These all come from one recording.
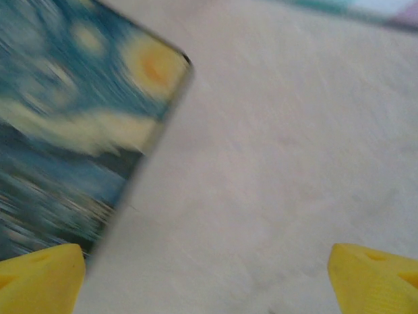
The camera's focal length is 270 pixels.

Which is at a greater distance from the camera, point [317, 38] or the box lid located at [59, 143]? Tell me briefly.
Point [317, 38], by depth.
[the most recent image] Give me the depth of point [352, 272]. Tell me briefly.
I'd say 8.0 cm.
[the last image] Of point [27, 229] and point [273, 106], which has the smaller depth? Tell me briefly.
The closer one is point [27, 229].
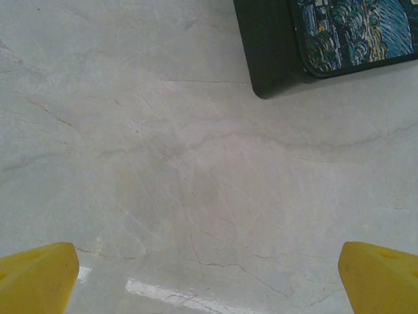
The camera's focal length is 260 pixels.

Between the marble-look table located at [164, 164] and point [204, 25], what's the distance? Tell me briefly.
Just about 12.2 cm.
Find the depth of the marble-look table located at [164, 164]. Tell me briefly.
It's roughly 21.9 cm from the lens.
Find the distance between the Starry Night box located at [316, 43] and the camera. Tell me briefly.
About 14.8 cm.
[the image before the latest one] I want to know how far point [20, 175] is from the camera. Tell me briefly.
Maybe 15.3 cm.
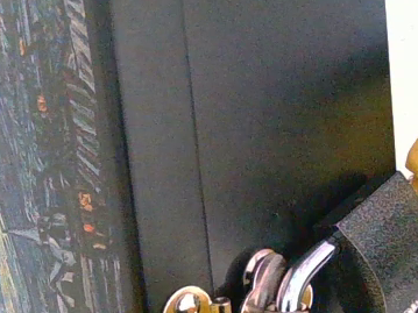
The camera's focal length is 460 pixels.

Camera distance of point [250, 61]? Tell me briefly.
Maybe 9.1 cm.
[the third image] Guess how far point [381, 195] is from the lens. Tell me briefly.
It's roughly 10.4 cm from the lens.
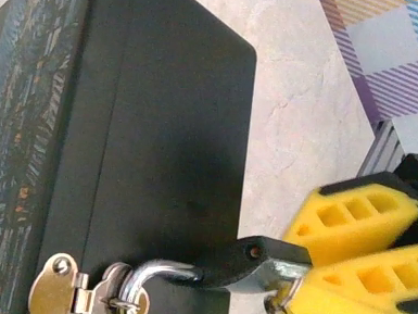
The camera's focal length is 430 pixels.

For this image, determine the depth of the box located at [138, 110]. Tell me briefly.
It's 13.8 cm away.
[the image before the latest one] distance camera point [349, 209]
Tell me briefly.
Approximately 10.1 cm.
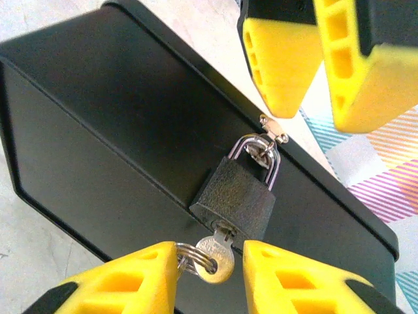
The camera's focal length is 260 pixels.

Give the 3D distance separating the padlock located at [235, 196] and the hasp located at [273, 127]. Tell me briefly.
~5.9 cm
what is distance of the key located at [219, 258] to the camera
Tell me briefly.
10.1 cm.
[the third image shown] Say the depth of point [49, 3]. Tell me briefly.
Close to 8.5 cm.
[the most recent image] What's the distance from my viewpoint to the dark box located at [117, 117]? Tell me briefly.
Close to 11.3 cm.
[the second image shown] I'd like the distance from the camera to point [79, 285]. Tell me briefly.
Its depth is about 21.1 cm.
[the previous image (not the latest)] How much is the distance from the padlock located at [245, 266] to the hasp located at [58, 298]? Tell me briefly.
The distance is about 6.1 cm.
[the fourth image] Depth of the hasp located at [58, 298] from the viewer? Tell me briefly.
Estimated at 10.5 cm.
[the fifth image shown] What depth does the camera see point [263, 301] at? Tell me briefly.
The camera is 6.3 cm from point [263, 301].
